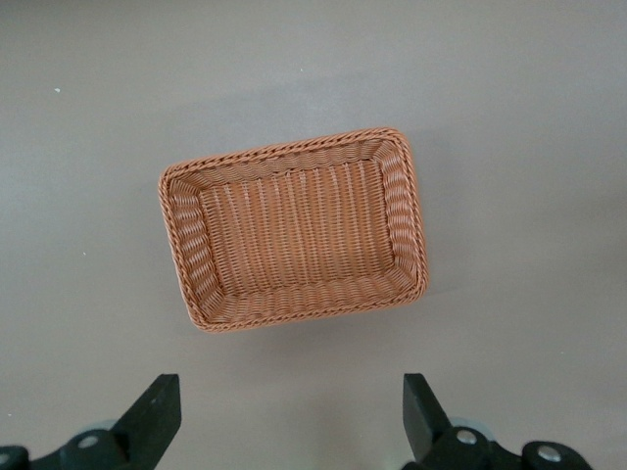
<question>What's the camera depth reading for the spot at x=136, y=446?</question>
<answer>I'd estimate 4.6 inches.</answer>
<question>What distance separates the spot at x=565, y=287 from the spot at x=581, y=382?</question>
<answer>Straight line: 6.5 inches.</answer>
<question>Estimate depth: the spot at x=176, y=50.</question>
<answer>21.5 inches from the camera.</answer>
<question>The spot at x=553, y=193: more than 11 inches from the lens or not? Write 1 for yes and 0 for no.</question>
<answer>1</answer>
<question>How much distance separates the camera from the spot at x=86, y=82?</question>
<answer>The spot at x=86, y=82 sits about 21.8 inches away.</answer>
